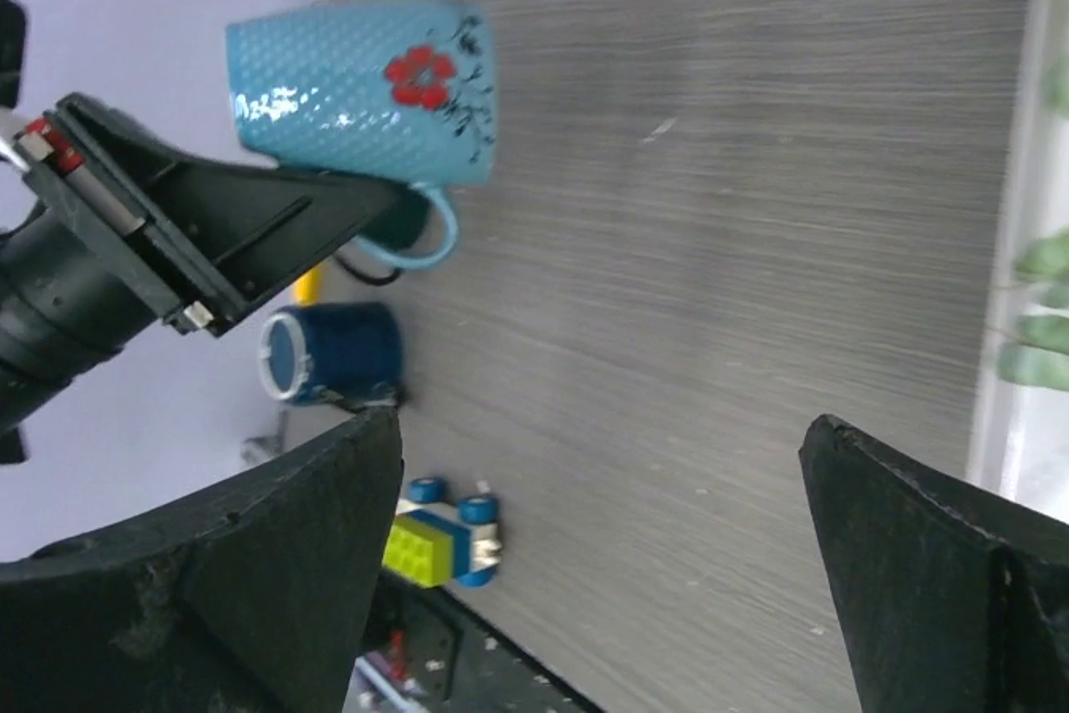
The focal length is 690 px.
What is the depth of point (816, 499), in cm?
13.9
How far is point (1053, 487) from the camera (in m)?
0.282
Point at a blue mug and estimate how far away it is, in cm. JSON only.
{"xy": [363, 78], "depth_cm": 27.5}
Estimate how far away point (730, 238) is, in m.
0.380
